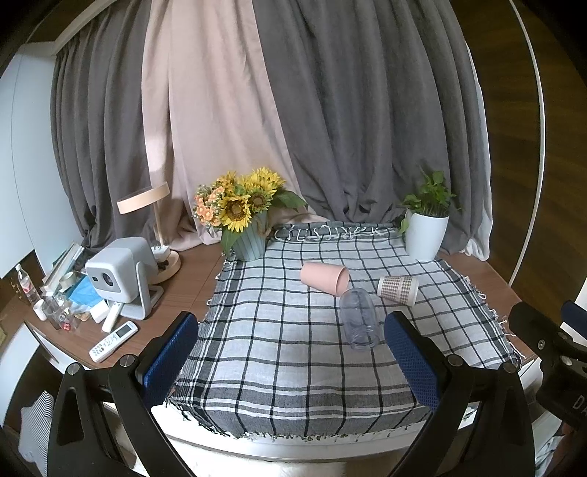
Need depth of the lamp at (144, 199) from the camera. Give it in cm. Tell me briefly. -> The depth is 51.8cm.
From where the camera is, is the projector at (121, 273) the more distant one compared to the white potted plant at (425, 235)? -> No.
Please tell me the depth of the houndstooth paper cup at (397, 289) as seen from the camera. Give it in cm. Tell me briefly. -> 46.3cm, roughly.
Which is the far one, the checked cloth at (278, 352) or the sunflower vase at (249, 241)? Tell me briefly. -> It would be the sunflower vase.
What is the distance between the camera and the pink cup at (325, 277)? Give it in cm. Tell me briefly. -> The camera is 51.8cm from the pink cup at (325, 277).
Is pixel (279, 99) further away from the camera than pixel (282, 417)? -> Yes.
What is the depth value of pixel (370, 210)? Give it in cm. Tell me briefly. -> Pixel (370, 210) sits about 74.2cm away.
For this image, determine the depth of pixel (429, 243). Give it in cm. Tell me briefly. -> Roughly 58.5cm from the viewpoint.
